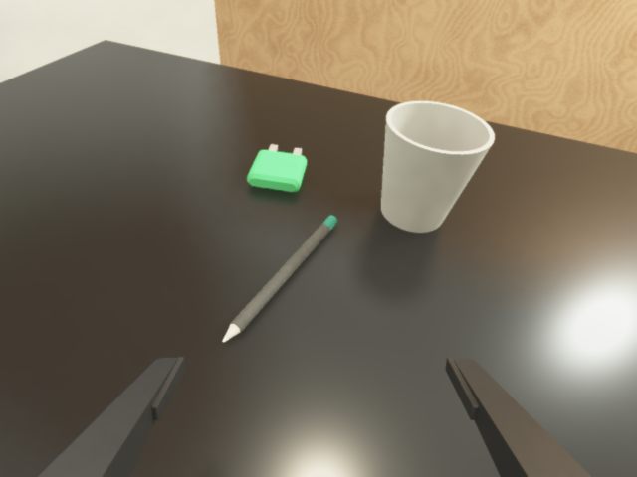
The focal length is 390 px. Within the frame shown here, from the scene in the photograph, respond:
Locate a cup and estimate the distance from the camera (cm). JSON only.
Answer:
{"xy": [425, 170], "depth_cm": 24.6}

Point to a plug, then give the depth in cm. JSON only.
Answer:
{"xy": [278, 170], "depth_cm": 31.3}

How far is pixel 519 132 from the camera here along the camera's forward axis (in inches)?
16.69

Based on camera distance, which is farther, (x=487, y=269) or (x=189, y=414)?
(x=487, y=269)

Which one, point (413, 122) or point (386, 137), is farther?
point (413, 122)

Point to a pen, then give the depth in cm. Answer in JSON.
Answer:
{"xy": [279, 279], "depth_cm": 24.0}

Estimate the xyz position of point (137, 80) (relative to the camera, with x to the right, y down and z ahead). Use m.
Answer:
(-0.206, -0.180, 0.441)

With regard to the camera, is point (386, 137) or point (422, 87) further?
point (422, 87)

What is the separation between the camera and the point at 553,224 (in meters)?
0.313

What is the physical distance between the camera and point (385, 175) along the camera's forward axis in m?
0.279

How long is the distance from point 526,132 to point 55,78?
0.524 metres

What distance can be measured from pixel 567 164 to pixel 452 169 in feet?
0.711

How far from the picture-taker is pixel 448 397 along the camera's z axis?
0.202m

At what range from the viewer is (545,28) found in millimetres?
621

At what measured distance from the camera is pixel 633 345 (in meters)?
0.235

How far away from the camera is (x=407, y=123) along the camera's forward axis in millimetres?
287

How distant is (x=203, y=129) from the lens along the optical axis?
14.80 inches

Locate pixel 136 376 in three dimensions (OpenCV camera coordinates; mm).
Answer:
(-92, 70, 197)

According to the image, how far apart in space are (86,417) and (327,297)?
0.453ft

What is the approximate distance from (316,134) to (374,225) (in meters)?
0.138
